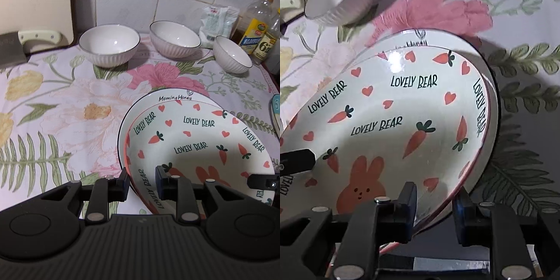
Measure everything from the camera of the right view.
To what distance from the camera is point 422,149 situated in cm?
19.0

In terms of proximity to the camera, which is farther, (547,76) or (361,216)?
(547,76)

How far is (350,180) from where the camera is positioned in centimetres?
20.5

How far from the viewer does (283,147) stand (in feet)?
0.752

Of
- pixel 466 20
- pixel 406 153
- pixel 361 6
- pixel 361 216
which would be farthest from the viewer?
pixel 361 6

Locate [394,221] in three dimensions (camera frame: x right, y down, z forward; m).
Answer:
(-0.009, 0.028, 0.096)

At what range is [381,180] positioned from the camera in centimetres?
19.4

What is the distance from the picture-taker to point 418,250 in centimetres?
23.6

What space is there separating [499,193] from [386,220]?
0.143 meters

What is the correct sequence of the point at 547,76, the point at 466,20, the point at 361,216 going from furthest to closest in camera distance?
the point at 466,20, the point at 547,76, the point at 361,216

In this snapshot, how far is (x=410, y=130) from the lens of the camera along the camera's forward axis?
0.205 metres

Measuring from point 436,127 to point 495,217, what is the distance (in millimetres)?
111

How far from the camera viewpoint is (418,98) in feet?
0.697

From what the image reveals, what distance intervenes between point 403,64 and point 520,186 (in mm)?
135

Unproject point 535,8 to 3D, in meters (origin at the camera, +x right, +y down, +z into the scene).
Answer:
(0.118, -0.135, 0.252)

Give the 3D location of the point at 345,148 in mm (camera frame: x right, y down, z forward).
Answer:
(-60, 7, 226)

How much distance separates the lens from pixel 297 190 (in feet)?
0.677

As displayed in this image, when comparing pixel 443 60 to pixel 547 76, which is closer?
pixel 443 60

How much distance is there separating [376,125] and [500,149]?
0.103 meters

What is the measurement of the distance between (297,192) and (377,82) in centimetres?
11.2

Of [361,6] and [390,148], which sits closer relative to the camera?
[390,148]

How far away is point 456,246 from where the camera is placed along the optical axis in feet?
0.729

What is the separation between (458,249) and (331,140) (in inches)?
5.50
